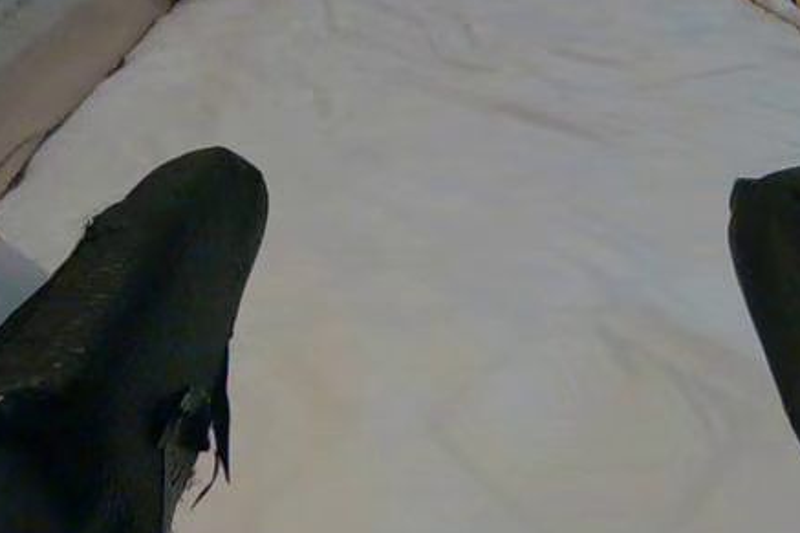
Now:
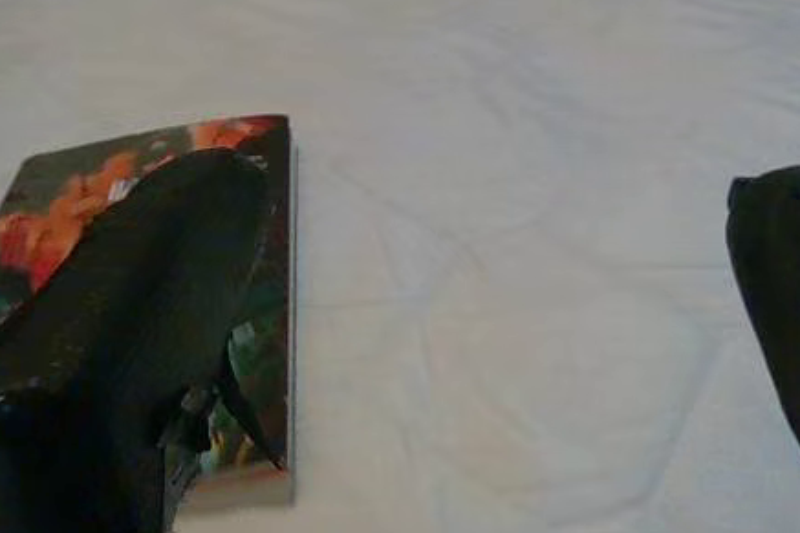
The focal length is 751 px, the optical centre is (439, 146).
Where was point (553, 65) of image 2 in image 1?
[692, 290]
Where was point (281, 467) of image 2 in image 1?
out of view
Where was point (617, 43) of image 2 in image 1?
hidden
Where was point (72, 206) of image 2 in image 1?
hidden
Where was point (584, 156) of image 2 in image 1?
[726, 435]
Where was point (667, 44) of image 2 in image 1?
out of view
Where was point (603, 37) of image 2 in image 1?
hidden
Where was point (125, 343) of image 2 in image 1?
on the gripper
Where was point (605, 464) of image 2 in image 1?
out of view
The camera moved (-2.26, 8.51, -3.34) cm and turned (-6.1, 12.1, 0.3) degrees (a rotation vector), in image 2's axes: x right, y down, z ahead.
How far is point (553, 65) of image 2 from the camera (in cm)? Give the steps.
Match in image 1: (692, 290)
Lens distortion: small
Corrected for the turn = (692, 290) rotated by (6.1, -12.1, -0.3) degrees = (523, 203)
Parallax in y = 203 - 65 = 138 px
Pixels from centre = 203 - 146 = 57 px
Depth = (focal length * move down - pixels from centre * move ahead) / parallax = (751 * 8.51 - 57 * (-3.34)) / 138 = (6391.01 - (-190.38)) / 138 = 6581.39 / 138 = 47.7 cm
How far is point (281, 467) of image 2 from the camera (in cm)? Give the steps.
Match in image 1: out of view, so can't triangulate
Depth ~ 24.2 cm
